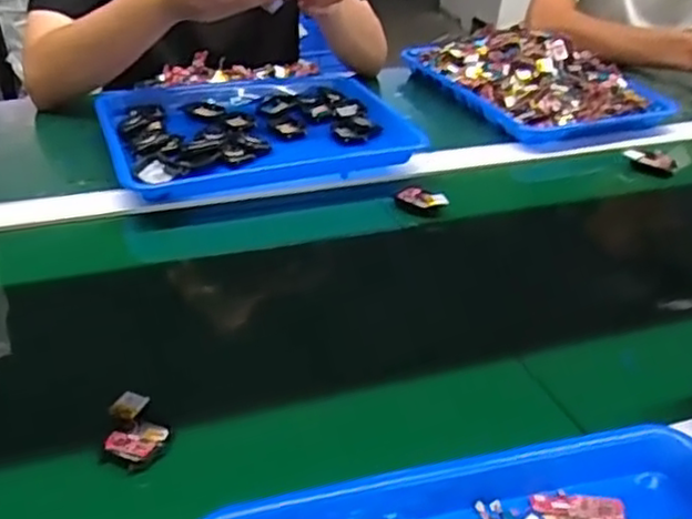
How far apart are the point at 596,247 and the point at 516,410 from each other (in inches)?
36.38

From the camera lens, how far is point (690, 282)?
1.40m

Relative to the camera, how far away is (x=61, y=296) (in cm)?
110.9

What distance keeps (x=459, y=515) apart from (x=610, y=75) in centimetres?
71.4

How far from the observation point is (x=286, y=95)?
0.91m

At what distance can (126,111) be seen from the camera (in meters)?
0.83

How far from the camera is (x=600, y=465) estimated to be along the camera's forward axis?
1.569 feet

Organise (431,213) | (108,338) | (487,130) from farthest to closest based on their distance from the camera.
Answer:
(108,338)
(487,130)
(431,213)

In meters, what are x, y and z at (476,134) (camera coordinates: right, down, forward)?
(0.169, -0.163, 0.976)

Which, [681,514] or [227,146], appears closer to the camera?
[681,514]

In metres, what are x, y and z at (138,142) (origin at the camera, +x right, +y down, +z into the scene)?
(-0.223, -0.125, 0.776)

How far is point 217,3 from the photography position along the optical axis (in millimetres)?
747

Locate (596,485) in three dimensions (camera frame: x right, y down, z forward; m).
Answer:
(0.161, 0.146, 0.476)

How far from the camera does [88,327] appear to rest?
3.711ft

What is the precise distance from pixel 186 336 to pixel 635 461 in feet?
2.72

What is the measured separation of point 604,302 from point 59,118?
1.04m

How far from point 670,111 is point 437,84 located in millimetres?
293

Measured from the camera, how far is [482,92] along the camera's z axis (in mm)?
956

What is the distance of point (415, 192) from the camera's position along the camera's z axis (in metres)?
0.76

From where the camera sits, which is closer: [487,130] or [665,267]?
[487,130]

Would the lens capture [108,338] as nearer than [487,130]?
No

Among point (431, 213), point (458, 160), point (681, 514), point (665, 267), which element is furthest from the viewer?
point (665, 267)

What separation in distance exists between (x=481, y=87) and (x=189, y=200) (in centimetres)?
43.2
